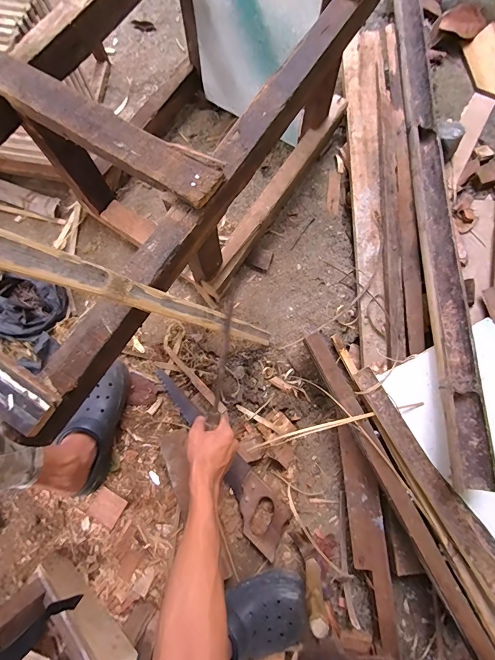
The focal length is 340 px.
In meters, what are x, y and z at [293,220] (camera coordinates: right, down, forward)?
(0.112, -0.266, 0.828)

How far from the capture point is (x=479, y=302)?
73.4 centimetres

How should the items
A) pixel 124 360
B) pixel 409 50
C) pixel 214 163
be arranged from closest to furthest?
pixel 214 163, pixel 124 360, pixel 409 50

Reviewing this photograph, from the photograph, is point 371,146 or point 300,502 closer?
point 300,502

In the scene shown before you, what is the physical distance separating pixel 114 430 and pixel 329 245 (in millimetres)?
631

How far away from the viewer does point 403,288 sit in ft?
2.372

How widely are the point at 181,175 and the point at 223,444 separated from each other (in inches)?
16.05

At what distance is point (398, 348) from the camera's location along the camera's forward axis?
68.5 centimetres

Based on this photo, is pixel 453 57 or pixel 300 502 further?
pixel 453 57

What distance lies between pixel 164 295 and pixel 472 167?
2.715 feet

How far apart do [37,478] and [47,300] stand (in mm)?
386

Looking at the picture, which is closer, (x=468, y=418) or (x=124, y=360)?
(x=468, y=418)

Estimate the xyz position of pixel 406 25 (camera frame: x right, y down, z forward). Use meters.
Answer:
(0.404, -0.771, 0.866)

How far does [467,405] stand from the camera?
60.9cm

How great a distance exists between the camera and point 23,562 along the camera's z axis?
0.709 m

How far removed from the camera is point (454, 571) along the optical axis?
593 millimetres

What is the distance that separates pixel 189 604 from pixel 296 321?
538mm

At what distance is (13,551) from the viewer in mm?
715

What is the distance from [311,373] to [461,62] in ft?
3.041

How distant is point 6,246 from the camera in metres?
0.285

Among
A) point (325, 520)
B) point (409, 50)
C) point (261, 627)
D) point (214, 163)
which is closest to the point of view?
point (214, 163)

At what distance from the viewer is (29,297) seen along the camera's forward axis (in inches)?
30.97

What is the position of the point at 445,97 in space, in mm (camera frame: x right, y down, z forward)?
(522, -612, 899)
